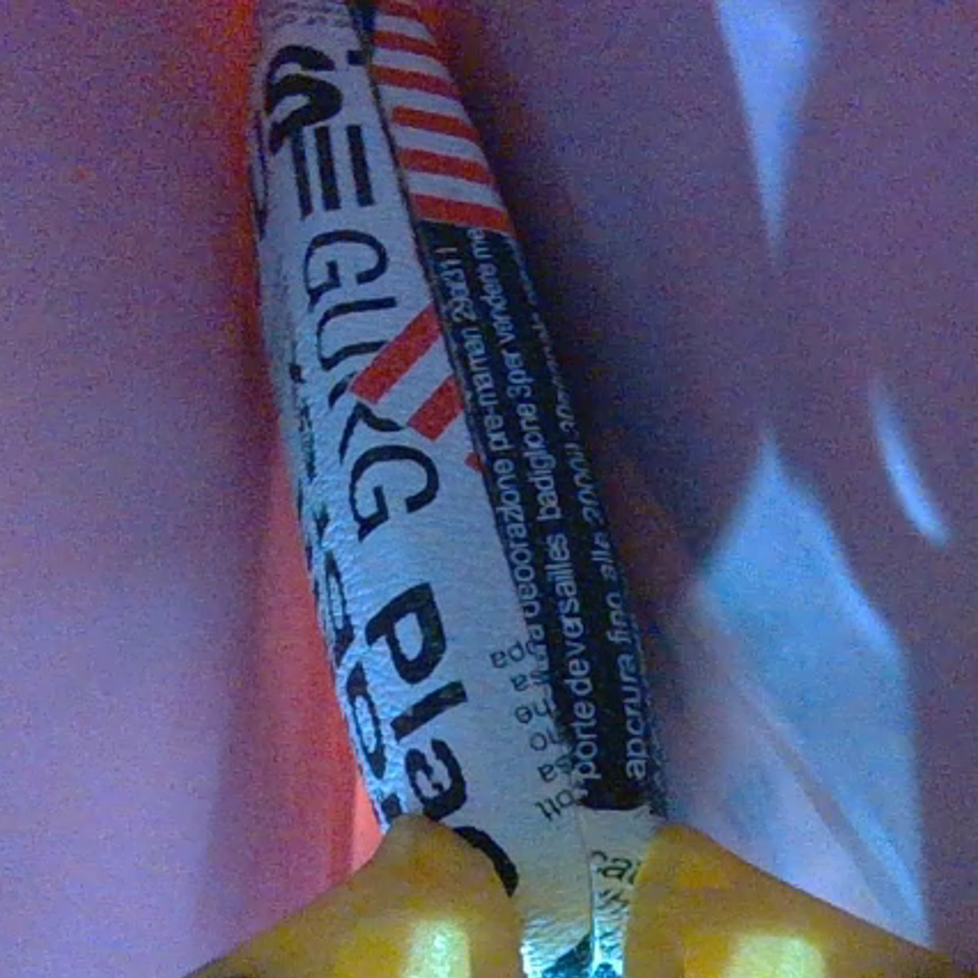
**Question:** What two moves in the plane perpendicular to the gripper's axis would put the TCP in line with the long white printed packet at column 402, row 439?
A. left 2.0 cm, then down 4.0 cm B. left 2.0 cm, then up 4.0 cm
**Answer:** B. left 2.0 cm, then up 4.0 cm

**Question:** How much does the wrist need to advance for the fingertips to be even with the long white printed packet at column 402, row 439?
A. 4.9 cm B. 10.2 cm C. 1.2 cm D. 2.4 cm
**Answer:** D. 2.4 cm

